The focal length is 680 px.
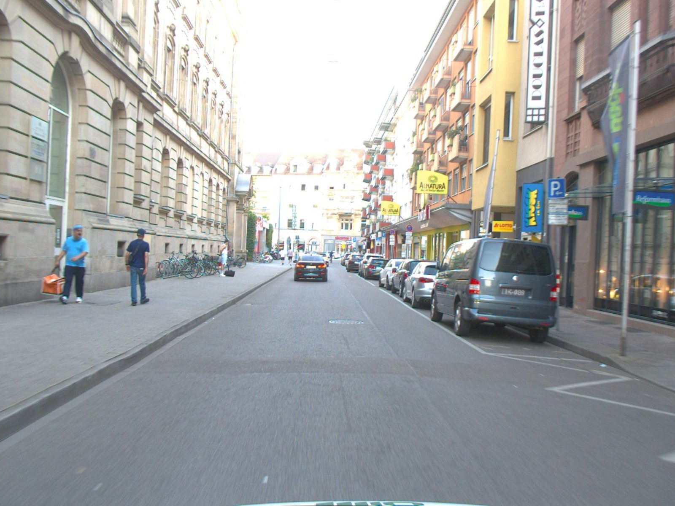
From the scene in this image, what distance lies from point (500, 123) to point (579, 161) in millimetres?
6948

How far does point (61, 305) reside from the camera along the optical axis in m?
14.9

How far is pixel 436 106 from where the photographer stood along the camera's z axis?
4830cm

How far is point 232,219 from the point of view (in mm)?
54389

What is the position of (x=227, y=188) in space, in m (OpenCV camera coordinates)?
(-8.76, -4.88, 54.08)

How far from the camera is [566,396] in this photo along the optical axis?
811 cm

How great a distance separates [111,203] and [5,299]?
9363mm

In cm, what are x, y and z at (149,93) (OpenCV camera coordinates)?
(-735, -595, 2658)

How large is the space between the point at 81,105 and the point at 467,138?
23491 millimetres

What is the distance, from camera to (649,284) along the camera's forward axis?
16376 millimetres

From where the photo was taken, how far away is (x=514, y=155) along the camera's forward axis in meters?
27.4

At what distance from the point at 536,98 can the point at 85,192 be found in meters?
15.1

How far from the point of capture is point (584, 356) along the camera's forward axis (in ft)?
40.1

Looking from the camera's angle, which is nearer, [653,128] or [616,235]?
[653,128]

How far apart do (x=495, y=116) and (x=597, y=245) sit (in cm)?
991

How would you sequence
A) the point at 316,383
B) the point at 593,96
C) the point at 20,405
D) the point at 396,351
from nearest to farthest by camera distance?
the point at 20,405 < the point at 316,383 < the point at 396,351 < the point at 593,96

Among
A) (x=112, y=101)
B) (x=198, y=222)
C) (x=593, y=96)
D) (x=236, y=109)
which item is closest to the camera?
(x=593, y=96)

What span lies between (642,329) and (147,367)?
11.2 meters

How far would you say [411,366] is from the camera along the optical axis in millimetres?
9456

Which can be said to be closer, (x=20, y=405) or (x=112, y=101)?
(x=20, y=405)

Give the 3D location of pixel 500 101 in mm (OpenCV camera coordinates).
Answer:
(6558, -5797, 27393)

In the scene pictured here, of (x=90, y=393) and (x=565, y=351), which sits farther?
(x=565, y=351)

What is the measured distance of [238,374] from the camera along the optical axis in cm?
872
